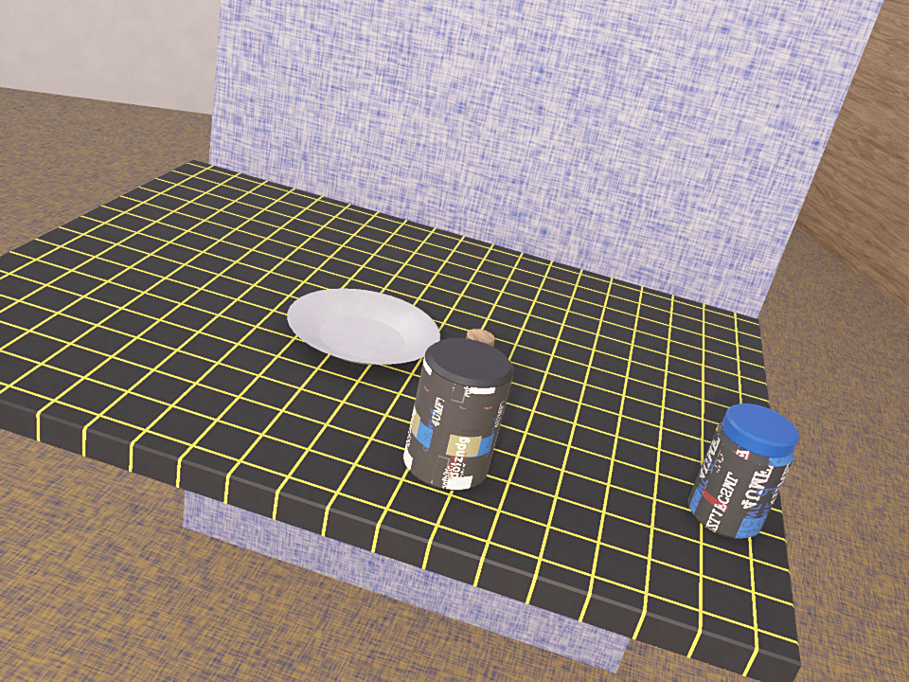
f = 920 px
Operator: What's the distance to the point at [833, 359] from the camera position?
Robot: Roughly 3.026 m
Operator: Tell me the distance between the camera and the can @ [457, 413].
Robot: Roughly 0.726 m
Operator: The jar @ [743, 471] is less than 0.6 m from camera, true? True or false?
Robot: False
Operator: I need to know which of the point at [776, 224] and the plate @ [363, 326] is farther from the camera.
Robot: The point at [776, 224]
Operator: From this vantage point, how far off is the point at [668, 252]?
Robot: Roughly 1.291 m
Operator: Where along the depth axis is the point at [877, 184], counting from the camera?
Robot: Roughly 3.759 m
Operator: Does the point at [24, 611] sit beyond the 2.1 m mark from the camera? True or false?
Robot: False
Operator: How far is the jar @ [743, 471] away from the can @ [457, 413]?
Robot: Roughly 0.240 m
